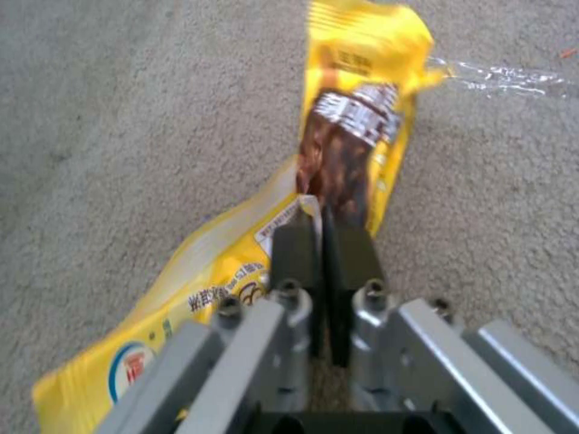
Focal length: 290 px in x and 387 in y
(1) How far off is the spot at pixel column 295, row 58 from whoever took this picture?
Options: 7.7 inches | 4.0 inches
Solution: 7.7 inches
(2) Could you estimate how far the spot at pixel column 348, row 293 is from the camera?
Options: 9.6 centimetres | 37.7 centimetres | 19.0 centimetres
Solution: 9.6 centimetres
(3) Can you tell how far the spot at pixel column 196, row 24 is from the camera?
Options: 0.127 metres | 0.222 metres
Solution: 0.222 metres
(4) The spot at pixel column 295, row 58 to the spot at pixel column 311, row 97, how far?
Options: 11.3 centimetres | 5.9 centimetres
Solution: 5.9 centimetres
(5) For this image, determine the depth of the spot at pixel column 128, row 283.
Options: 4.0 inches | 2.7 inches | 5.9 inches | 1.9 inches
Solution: 5.9 inches
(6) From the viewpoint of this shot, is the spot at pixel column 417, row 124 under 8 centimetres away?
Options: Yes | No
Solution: No
